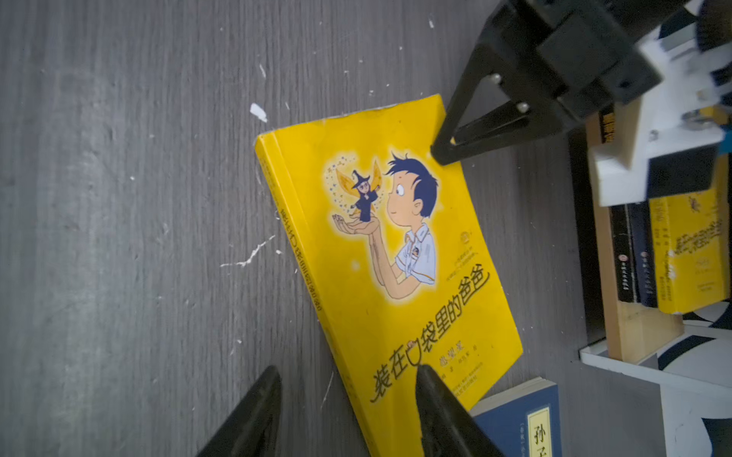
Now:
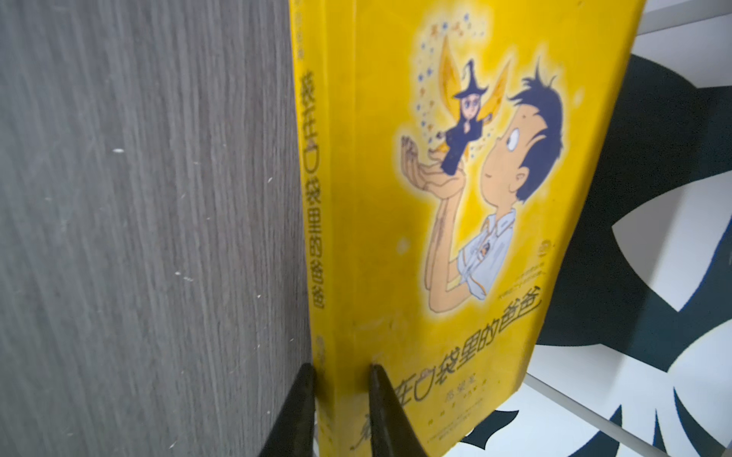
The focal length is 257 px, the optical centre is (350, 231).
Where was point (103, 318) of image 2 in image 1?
[515, 238]
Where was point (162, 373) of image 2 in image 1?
[529, 276]
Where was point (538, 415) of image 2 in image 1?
out of view
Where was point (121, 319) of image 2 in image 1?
[519, 240]
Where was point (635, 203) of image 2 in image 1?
out of view
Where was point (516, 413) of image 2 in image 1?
out of view
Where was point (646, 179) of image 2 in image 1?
out of view
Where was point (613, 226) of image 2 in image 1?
out of view
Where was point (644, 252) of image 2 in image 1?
out of view
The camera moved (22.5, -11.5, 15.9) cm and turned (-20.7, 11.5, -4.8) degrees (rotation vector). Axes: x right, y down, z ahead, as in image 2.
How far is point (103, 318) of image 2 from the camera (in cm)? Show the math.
Match in image 1: (515, 238)
Lens distortion: small
Without the rotation = (515, 238) rotated by (20.7, -11.5, 4.8) degrees = (458, 157)
Disparity in x = 458 - 103 = 355 px
Pixels from centre = 458 - 350 = 108 px
Depth = (focal length × move right - pixels from centre × move ahead) / disparity = (257 × 22.5 - 108 × 15.9) / 355 = (5782.5 - 1717.2) / 355 = 4065.3 / 355 = 11.5 cm
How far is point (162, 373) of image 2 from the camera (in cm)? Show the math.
Match in image 1: (529, 276)
Lens distortion: small, but non-square pixels can throw off triangulation
Estimated depth ≈ 13.5 cm
